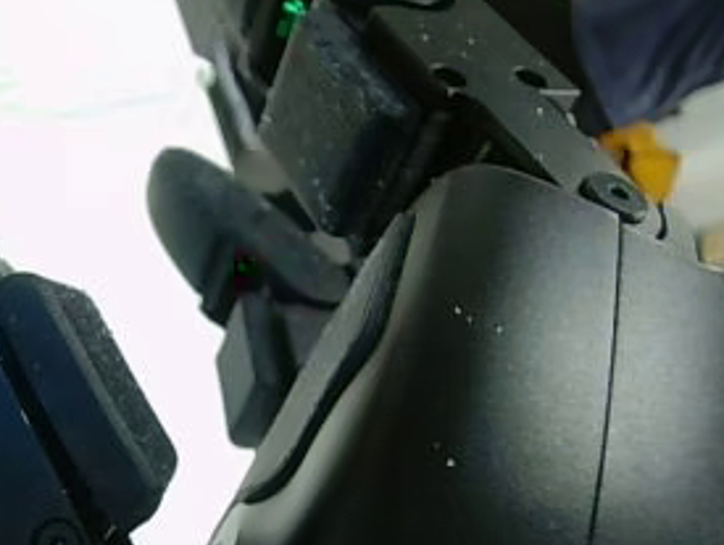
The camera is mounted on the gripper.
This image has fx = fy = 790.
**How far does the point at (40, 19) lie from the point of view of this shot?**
41.3 cm

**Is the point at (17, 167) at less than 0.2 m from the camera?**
no

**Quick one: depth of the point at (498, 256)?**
7.2 cm

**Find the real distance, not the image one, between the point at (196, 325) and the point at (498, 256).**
42.1 cm

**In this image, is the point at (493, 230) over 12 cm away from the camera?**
no

